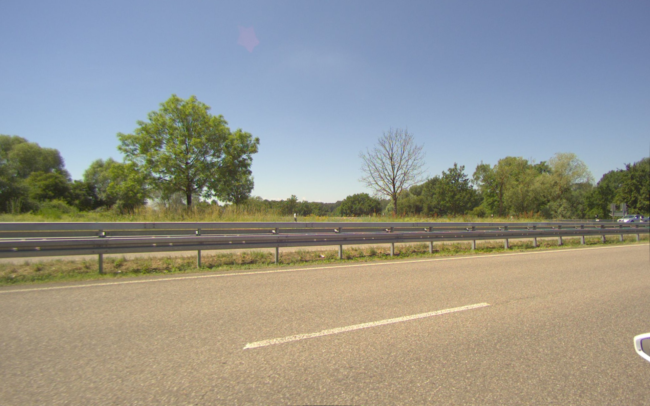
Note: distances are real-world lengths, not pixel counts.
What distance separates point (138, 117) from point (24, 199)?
23.0m

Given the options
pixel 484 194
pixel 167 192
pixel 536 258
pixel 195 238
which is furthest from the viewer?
pixel 484 194

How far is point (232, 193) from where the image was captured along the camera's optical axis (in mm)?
45068

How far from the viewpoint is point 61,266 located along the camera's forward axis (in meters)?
7.16

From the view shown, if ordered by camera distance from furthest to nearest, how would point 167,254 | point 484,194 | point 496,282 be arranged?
1. point 484,194
2. point 167,254
3. point 496,282

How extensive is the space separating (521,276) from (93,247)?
356 inches

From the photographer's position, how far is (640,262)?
31.3ft

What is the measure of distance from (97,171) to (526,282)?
5921 cm

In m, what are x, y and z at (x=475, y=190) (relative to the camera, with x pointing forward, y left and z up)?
(51.99, -23.14, 2.26)

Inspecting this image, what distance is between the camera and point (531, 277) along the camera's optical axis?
23.6ft

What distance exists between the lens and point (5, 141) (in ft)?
203

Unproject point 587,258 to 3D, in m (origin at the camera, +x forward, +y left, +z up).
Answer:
(10.06, -7.85, -1.55)

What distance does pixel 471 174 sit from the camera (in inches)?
2080

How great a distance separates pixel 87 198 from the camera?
49278 mm

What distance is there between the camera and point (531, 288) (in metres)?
6.20

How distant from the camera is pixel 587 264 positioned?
9130mm

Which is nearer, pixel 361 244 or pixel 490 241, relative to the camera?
pixel 361 244

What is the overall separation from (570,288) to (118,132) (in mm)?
26248

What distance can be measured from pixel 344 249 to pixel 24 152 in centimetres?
7457

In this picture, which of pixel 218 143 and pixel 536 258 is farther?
pixel 218 143

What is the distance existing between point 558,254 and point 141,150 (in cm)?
2574

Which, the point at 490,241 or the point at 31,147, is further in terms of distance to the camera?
the point at 31,147

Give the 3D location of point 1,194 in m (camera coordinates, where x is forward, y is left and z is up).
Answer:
(33.67, 32.95, 1.03)
